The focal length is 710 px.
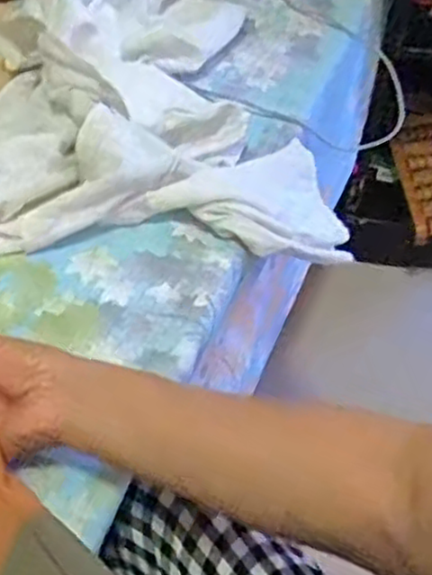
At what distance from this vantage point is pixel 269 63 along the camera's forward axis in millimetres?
796

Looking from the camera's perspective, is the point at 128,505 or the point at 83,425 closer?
the point at 83,425

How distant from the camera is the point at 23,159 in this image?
1.925 ft

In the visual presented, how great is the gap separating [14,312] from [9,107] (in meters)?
0.235

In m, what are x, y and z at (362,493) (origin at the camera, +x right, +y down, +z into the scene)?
(0.074, 0.107, 0.371)

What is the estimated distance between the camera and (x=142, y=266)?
593mm

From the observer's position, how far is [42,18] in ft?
2.129

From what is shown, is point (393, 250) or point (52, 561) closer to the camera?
point (52, 561)

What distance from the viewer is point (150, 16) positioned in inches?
29.32

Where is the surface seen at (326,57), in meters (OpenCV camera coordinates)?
(0.123, -0.262, 0.841)

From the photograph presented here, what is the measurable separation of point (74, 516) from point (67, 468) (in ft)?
0.115

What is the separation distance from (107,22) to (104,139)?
19.5cm

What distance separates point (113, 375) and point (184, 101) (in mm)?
329

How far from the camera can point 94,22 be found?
689mm

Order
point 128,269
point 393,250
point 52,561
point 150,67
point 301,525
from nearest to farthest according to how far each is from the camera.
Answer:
point 52,561 < point 301,525 < point 128,269 < point 150,67 < point 393,250

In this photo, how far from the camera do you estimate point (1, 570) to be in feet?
1.152

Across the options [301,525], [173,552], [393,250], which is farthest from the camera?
[393,250]

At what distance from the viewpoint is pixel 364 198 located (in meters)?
1.212

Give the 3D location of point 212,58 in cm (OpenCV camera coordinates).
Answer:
(-0.6, -24.0, 76.0)

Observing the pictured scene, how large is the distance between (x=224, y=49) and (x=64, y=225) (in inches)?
11.67

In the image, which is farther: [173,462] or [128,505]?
[128,505]

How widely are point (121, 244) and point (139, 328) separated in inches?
3.48

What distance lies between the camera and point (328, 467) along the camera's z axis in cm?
38.0
